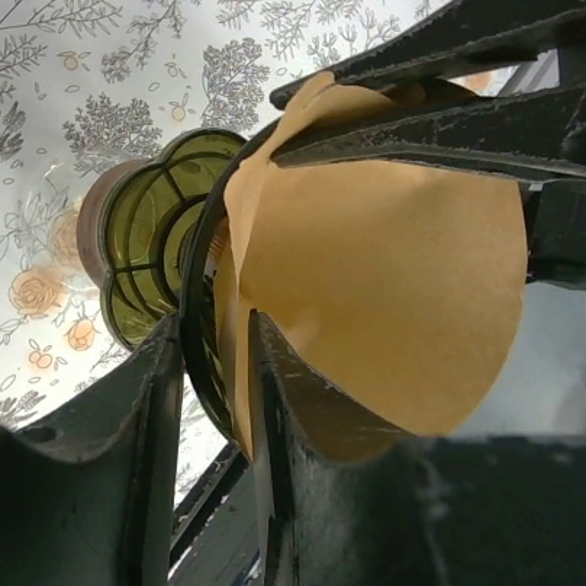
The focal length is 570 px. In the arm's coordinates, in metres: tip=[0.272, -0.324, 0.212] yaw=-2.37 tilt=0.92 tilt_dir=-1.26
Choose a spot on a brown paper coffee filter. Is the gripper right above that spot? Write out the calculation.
Brown paper coffee filter: pixel (385, 267)
Going straight down, the gripper lands at: (116, 294)
Offset right in the picture ≈ 0.067 m
Offset up in the picture ≈ 0.013 m
Picture right, in the arm's axes = (cos(yaw), sin(yaw)) = (cos(-2.37), sin(-2.37)) = (-0.717, -0.697)
Picture up, in the arm's axes = (-sin(yaw), cos(yaw)) = (0.697, -0.717)
Move = offset right × picture right + offset up × picture up = 0.067 × (-0.717, -0.697) + 0.013 × (0.697, -0.717) = (-0.039, -0.056) m
Goal = tip + move = (0.272, -0.324) + (-0.039, -0.056) = (0.233, -0.380) m
Distance to move = √((-0.039)² + (-0.056)²) = 0.068 m
Lined up (within 0.02 m)? 0.068 ≥ 0.02, so no
